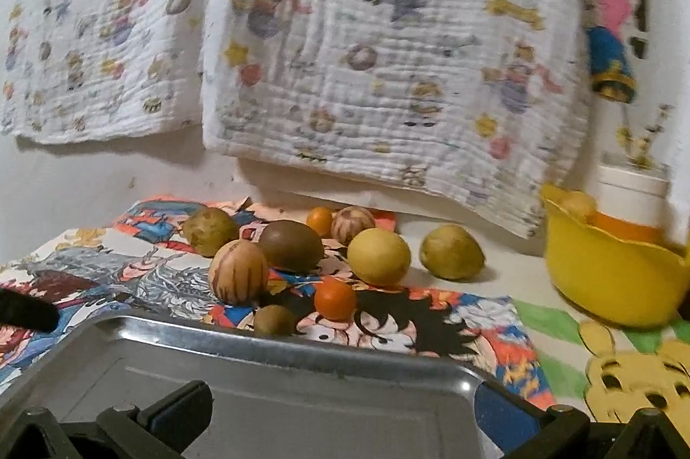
Q: If the striped melon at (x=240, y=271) were nudged away from the picture's centre line, which way would it travel, left or right?
A: left
Q: To increase the gap between the yellow-green fruit at (x=379, y=254) and the striped melon by moving only the yellow-green fruit at (x=379, y=254), do I sweep it left or right in the image?
A: right
